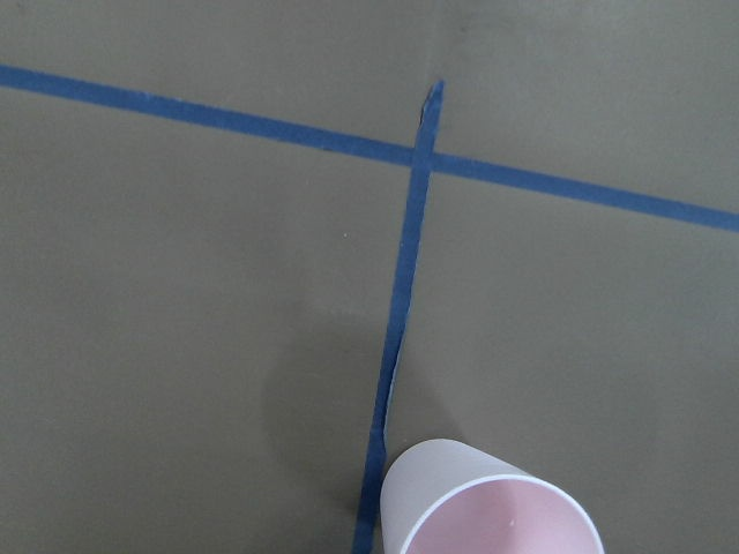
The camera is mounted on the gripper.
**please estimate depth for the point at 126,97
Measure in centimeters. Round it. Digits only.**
24

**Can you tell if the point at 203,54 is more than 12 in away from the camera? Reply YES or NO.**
NO

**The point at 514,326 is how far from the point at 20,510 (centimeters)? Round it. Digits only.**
24

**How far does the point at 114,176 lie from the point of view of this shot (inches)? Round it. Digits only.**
10

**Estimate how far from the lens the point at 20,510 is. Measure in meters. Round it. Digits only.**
0.24

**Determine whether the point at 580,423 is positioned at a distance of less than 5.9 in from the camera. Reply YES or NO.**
NO

